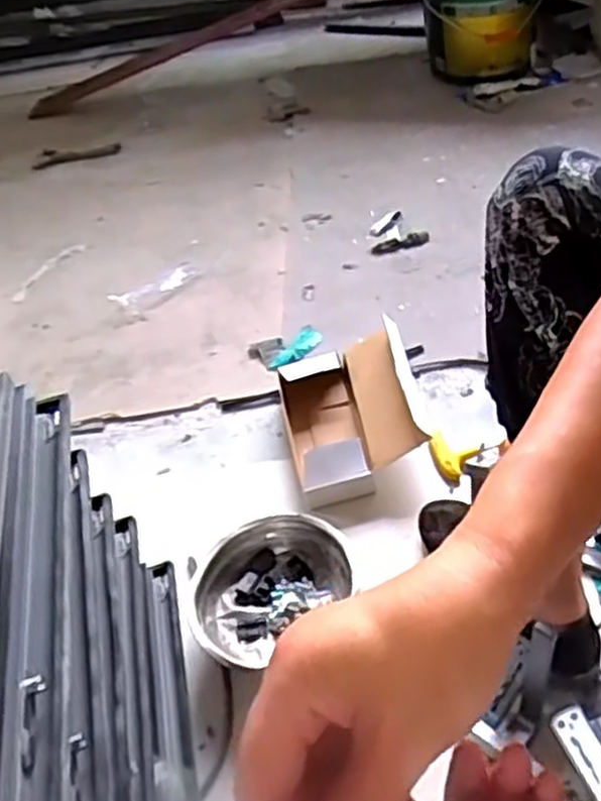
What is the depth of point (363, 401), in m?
1.01
